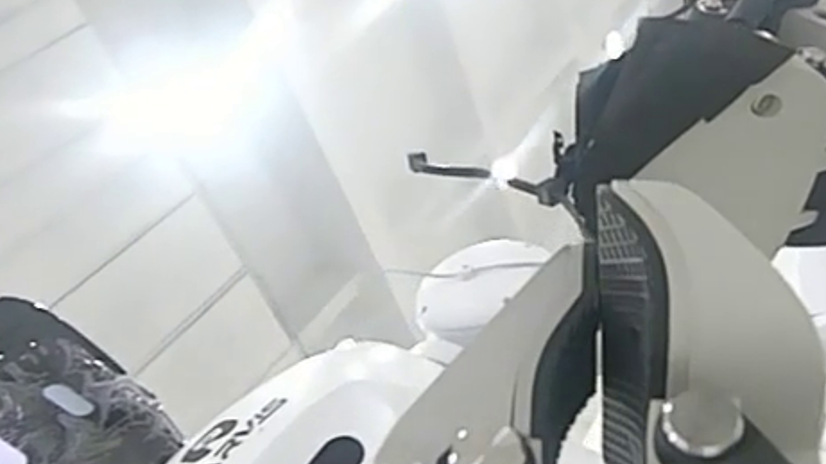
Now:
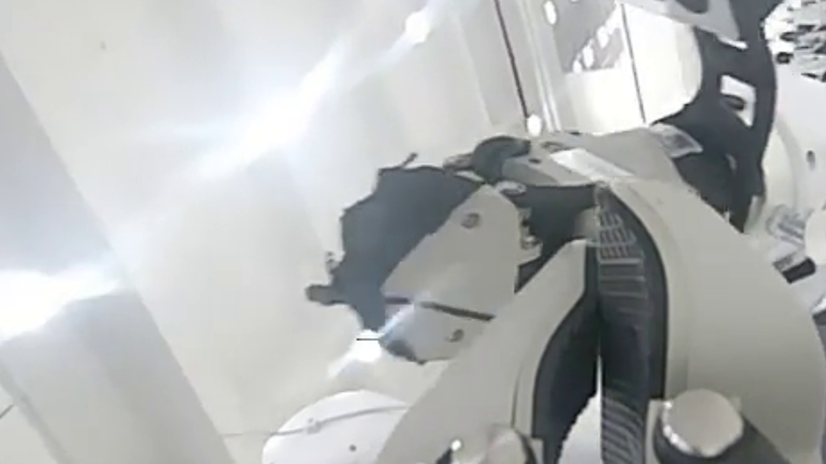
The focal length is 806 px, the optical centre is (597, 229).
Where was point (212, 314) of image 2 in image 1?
[362, 130]
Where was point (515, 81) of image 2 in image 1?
out of view
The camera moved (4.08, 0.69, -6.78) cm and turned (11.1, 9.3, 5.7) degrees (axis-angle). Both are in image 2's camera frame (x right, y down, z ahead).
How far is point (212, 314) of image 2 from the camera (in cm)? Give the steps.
Match in image 1: (362, 130)
Lens distortion: small
Corrected for the turn = (362, 130) rotated by (-11.1, -9.3, -5.7) degrees = (211, 318)
Disparity in y = 318 − 314 = 4 px, too small to triangulate
Depth by eye ≈ 534.0 cm
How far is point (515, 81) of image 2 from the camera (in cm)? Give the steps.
Match in image 1: out of view, so can't triangulate
Depth by eye ≈ 842.0 cm
